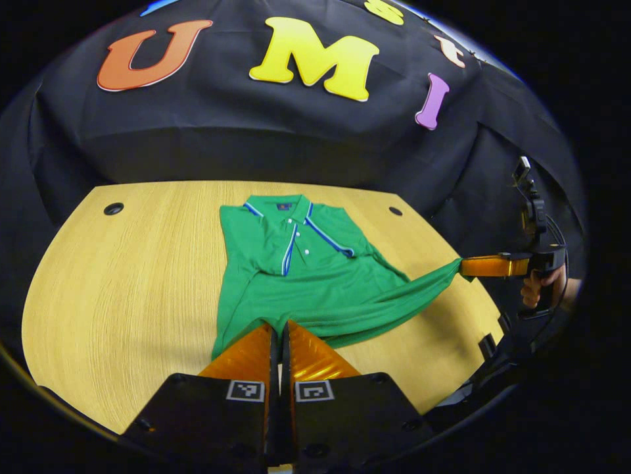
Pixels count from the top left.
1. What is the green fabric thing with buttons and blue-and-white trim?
A polo shirt
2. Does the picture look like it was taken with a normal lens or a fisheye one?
A fisheye lens, with dark corners
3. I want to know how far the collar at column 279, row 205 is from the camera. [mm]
486 mm
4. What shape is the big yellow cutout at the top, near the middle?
The letter M
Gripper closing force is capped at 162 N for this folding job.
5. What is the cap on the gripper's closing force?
162 N
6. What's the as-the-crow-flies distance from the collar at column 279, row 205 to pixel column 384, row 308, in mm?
344 mm
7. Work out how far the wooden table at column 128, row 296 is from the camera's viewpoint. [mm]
199 mm
